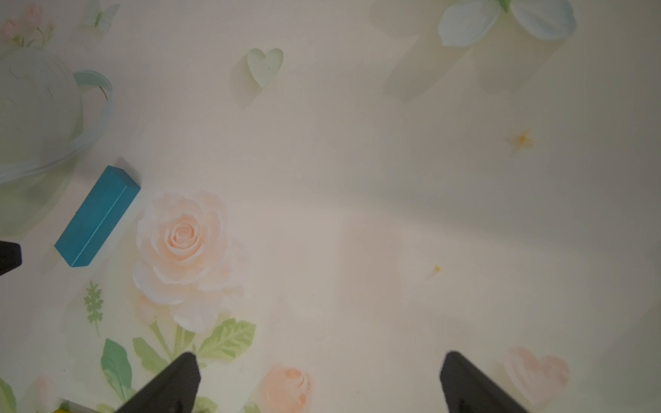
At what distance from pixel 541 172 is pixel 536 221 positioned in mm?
31

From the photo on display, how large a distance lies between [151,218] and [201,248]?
5.9 centimetres

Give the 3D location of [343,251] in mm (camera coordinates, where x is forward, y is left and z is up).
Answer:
(198, -10, -33)

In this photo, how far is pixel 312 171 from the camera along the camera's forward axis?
0.207 metres

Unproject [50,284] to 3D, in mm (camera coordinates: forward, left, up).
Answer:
(246, 286, -74)

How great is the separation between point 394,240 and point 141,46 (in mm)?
298

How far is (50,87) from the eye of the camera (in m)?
0.264

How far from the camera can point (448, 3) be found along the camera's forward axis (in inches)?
7.87

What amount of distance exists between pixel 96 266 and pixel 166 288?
82 millimetres

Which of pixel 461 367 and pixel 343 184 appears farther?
pixel 343 184

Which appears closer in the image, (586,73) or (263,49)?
(586,73)

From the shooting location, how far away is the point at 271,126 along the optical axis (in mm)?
217

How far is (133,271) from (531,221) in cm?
32.7

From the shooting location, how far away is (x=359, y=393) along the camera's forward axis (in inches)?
7.41

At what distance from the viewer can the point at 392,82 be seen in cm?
20.2

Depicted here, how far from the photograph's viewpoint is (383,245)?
193 mm

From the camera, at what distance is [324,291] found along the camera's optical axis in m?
0.198

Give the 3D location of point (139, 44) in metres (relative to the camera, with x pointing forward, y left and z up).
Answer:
(0.249, 0.192, 0.151)

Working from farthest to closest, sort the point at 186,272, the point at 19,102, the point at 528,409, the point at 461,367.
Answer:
the point at 19,102
the point at 186,272
the point at 528,409
the point at 461,367

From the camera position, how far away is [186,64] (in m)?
0.238

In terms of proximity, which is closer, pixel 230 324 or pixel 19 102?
pixel 230 324

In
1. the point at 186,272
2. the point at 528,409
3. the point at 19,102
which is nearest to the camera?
the point at 528,409

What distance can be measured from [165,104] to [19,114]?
0.190 m
